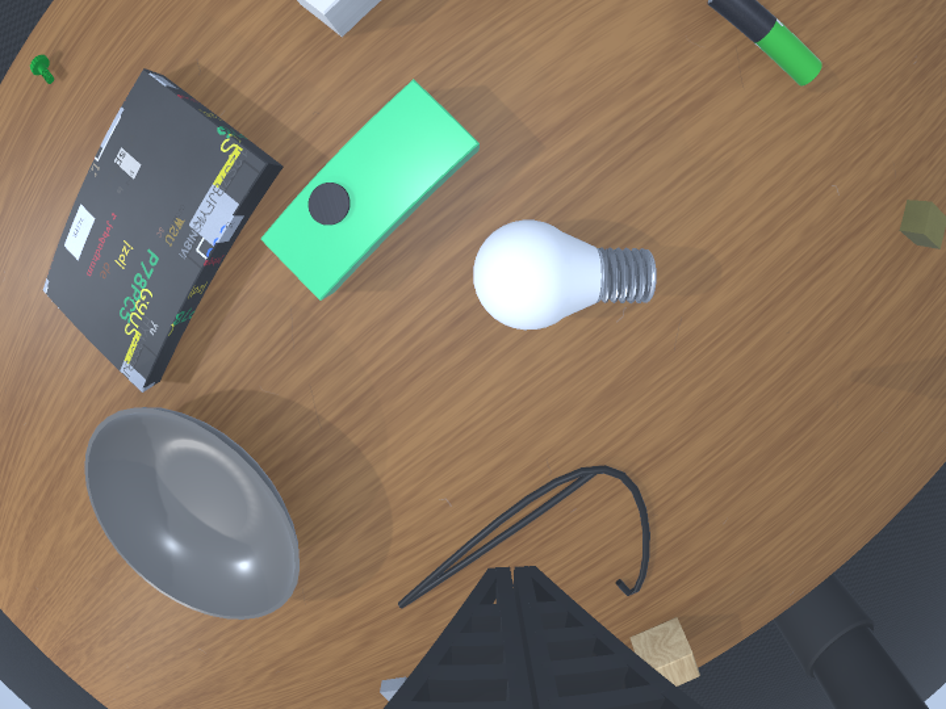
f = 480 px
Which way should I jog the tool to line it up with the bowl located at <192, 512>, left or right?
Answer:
left
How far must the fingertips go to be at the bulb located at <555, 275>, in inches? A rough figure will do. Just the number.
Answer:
5
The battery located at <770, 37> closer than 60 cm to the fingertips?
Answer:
Yes.
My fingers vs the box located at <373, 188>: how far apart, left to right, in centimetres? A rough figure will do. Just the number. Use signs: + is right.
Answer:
-5
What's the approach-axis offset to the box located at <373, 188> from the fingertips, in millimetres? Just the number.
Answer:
127
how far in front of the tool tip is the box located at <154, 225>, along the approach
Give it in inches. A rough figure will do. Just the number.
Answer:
5
